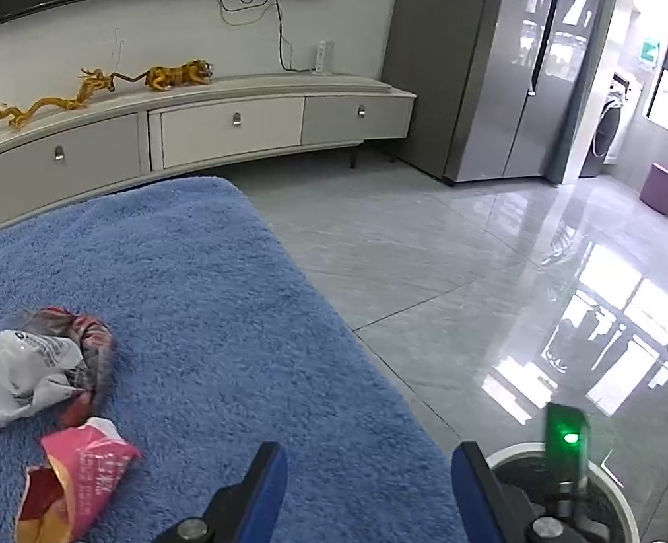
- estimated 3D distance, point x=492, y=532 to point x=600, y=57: 2658 mm
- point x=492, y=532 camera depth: 68 mm
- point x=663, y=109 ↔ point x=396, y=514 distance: 4018 mm
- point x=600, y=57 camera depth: 1777 mm
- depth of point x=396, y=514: 152 mm
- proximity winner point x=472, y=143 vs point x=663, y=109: point x=472, y=143
